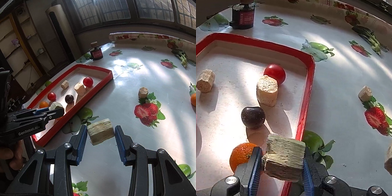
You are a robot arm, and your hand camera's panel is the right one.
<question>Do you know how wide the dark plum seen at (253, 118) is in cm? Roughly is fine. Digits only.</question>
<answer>3</answer>
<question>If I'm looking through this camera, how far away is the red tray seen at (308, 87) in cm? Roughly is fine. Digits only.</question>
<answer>22</answer>
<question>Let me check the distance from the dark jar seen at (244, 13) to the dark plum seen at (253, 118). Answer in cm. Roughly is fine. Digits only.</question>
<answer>29</answer>
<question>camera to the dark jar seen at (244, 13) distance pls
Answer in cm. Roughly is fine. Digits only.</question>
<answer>31</answer>
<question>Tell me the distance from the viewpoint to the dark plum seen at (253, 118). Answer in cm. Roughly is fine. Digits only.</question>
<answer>17</answer>
